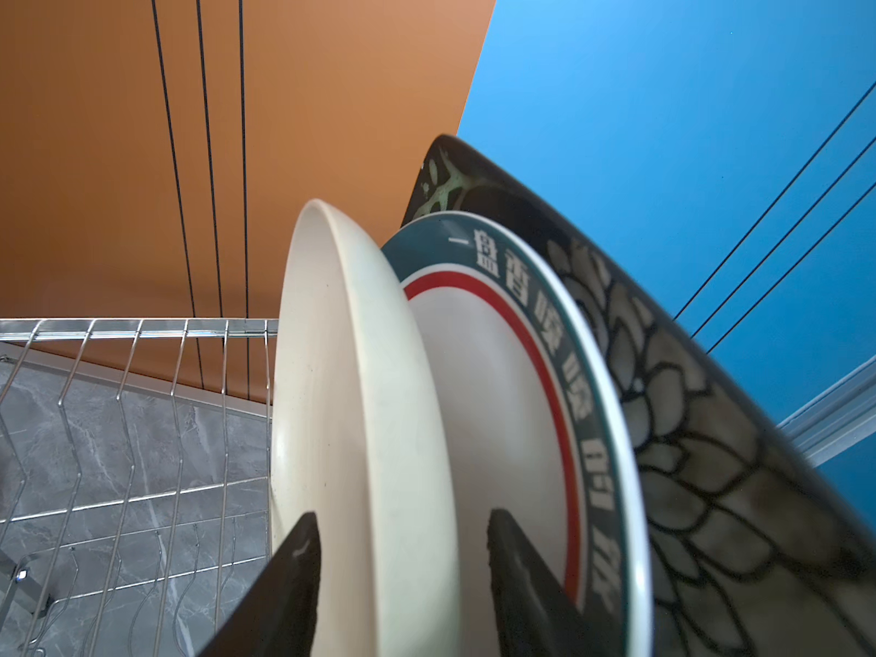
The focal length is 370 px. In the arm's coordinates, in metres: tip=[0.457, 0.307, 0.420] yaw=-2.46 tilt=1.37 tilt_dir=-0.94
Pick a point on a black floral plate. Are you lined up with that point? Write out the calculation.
Black floral plate: at (689, 426)
Going straight down, the gripper lands at: (400, 528)
Offset right in the image: about 0.050 m
Offset up in the image: about 0.003 m
Image right, in the arm's axes = (cos(yaw), sin(yaw)) = (cos(-2.46), sin(-2.46)) = (-0.777, -0.630)
Image up, in the arm's axes = (-sin(yaw), cos(yaw)) = (0.630, -0.777)
Move = offset right * image right + offset up * image up = 0.050 * (-0.777, -0.630) + 0.003 * (0.630, -0.777) = (-0.037, -0.034) m
Goal = tip + move = (0.457, 0.307) + (-0.037, -0.034) = (0.420, 0.273) m
Length of the move = sqrt((-0.037)^2 + (-0.034)^2) = 0.050 m
Lined up (within 0.02 m)? 0.050 >= 0.02, so no
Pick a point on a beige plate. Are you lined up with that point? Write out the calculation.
Beige plate: at (364, 398)
Going straight down, the gripper lands at: (400, 528)
Offset right in the image: about -0.017 m
Offset up in the image: about 0.002 m
Image right, in the arm's axes = (cos(yaw), sin(yaw)) = (cos(-2.46), sin(-2.46)) = (-0.777, -0.630)
Image up, in the arm's axes = (-sin(yaw), cos(yaw)) = (0.630, -0.777)
Move = offset right * image right + offset up * image up = -0.017 * (-0.777, -0.630) + 0.002 * (0.630, -0.777) = (0.014, 0.009) m
Goal = tip + move = (0.457, 0.307) + (0.014, 0.009) = (0.471, 0.316) m
Length of the move = sqrt(0.014^2 + 0.009^2) = 0.017 m
Lined up (within 0.02 m)? 0.017 < 0.02, so yes
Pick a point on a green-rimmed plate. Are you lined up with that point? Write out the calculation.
Green-rimmed plate: at (507, 370)
Going straight down, the gripper lands at: (400, 528)
Offset right in the image: about 0.030 m
Offset up in the image: about 0.040 m
Image right, in the arm's axes = (cos(yaw), sin(yaw)) = (cos(-2.46), sin(-2.46)) = (-0.777, -0.630)
Image up, in the arm's axes = (-sin(yaw), cos(yaw)) = (0.630, -0.777)
Move = offset right * image right + offset up * image up = 0.030 * (-0.777, -0.630) + 0.040 * (0.630, -0.777) = (0.002, -0.050) m
Goal = tip + move = (0.457, 0.307) + (0.002, -0.050) = (0.459, 0.257) m
Length of the move = sqrt(0.002^2 + (-0.050)^2) = 0.050 m
Lined up (within 0.02 m)? 0.050 >= 0.02, so no
